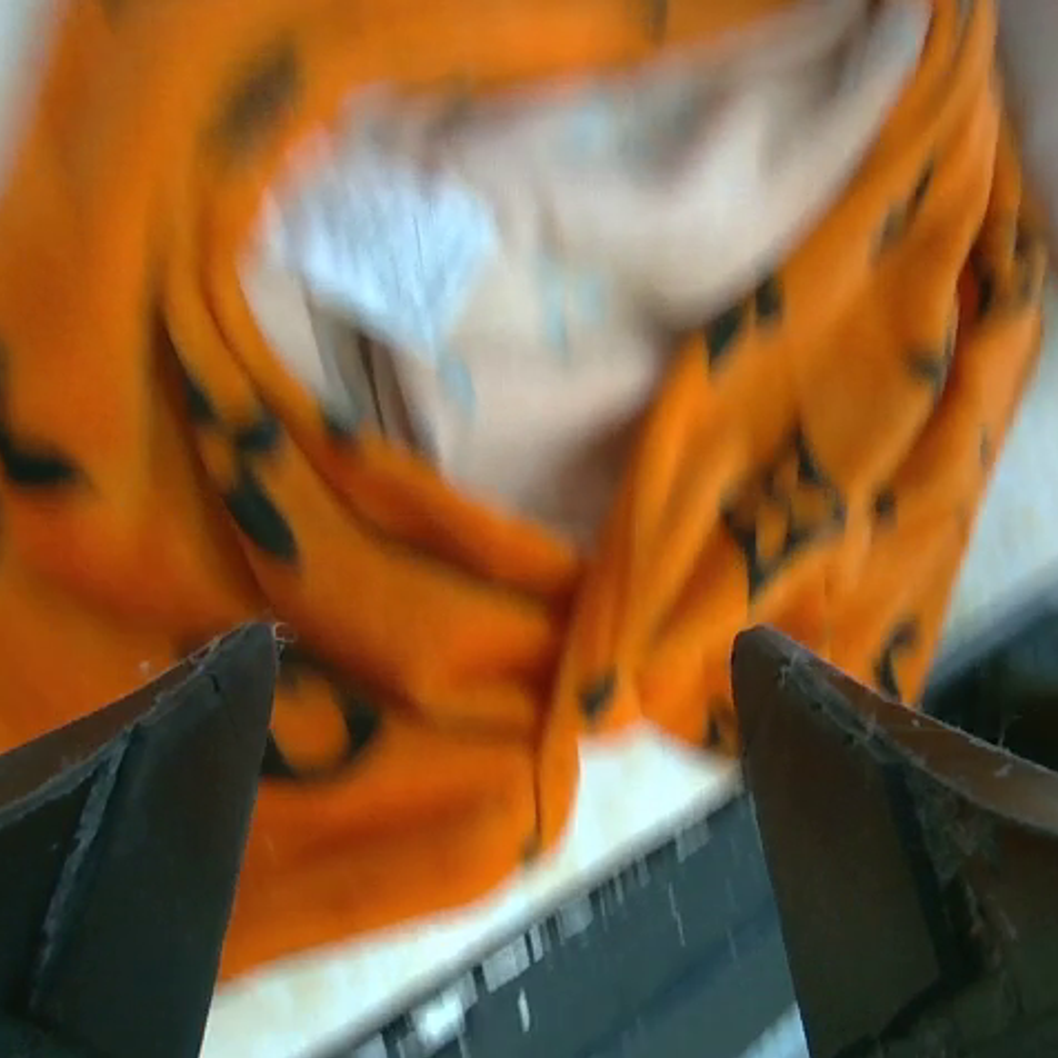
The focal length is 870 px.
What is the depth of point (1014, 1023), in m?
0.069
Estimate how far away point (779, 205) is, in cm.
30.9
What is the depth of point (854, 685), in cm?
11.2
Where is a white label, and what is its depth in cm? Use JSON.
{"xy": [383, 238], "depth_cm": 24.3}
